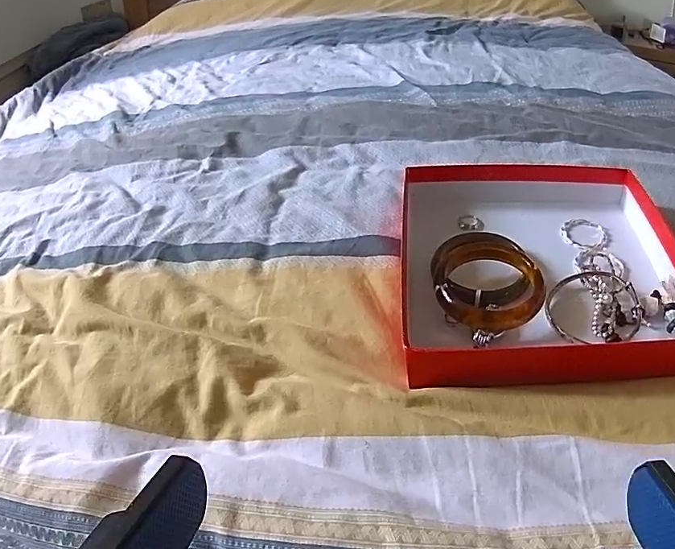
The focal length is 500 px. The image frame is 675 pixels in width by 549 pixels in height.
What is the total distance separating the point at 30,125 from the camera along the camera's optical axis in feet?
3.00

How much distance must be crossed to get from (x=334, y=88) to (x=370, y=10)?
0.76 metres

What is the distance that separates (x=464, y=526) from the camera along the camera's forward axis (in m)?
0.21

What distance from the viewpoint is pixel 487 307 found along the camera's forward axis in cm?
31.9

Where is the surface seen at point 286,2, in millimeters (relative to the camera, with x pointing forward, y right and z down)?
(1394, -188, -852)

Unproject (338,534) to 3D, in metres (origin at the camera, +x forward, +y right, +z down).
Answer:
(0.204, -0.003, 0.118)

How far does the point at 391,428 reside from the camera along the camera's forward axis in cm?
25.6

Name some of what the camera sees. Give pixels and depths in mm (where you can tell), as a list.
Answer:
- striped duvet (214, 334): 337 mm
- small ring (469, 221)
- shallow red tray (556, 370): 260 mm

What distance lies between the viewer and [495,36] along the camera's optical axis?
1.03 metres

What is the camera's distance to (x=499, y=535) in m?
0.20

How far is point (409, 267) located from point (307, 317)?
0.09 meters

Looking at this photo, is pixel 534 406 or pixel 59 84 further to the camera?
pixel 59 84

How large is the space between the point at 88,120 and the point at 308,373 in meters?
0.79

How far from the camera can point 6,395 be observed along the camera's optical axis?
0.31 m

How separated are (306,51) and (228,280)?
775 millimetres

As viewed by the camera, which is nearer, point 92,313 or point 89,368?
point 89,368

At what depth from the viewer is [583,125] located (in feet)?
1.79

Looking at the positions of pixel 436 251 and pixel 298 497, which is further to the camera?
pixel 436 251
